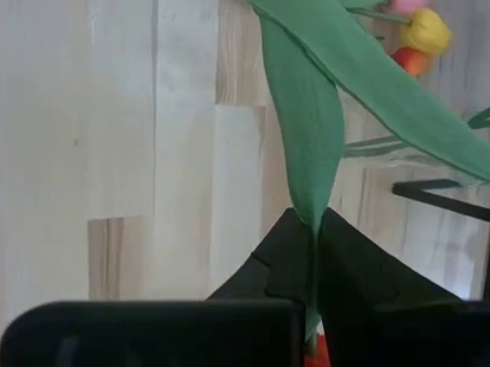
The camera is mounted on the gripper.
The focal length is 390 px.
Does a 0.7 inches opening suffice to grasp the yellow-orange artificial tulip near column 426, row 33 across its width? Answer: No.
